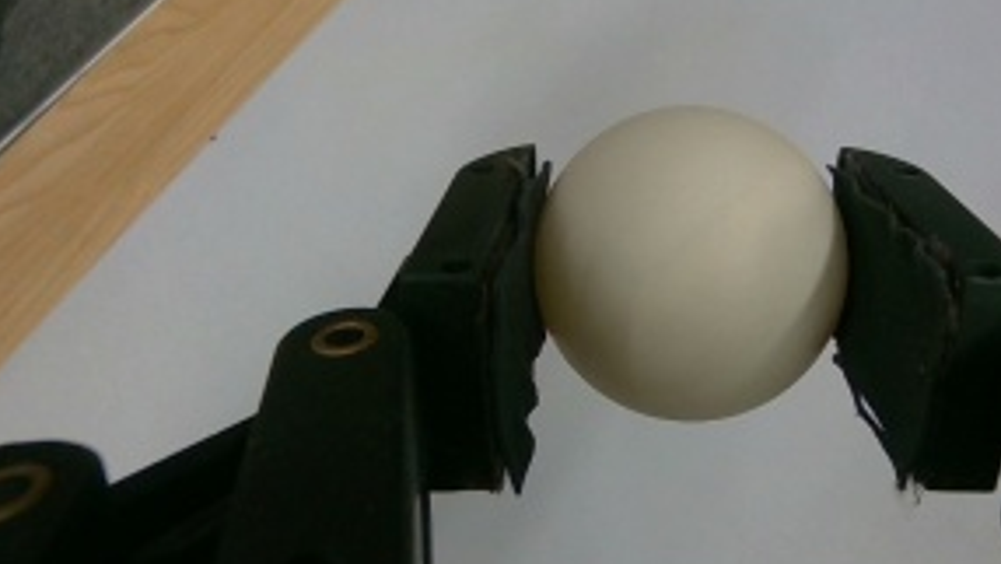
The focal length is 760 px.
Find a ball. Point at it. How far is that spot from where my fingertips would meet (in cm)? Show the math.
Where the fingertips would meet: pixel (681, 237), depth ≈ 11.4 cm
Ball: pixel (691, 250), depth ≈ 8.7 cm
Ahead = object depth − fingertip depth = 8.7 − 11.4 = -2.7 cm
Right of the fingertips ≈ -0.1 cm
Down from the fingertips ≈ 0.0 cm
Total distance = √(ahead² + right² + down²) = √((-2.7)² + (-0.1)² + 0.0²) = 2.7 cm
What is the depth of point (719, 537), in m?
0.254
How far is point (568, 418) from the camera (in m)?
0.272
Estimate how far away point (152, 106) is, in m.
0.359
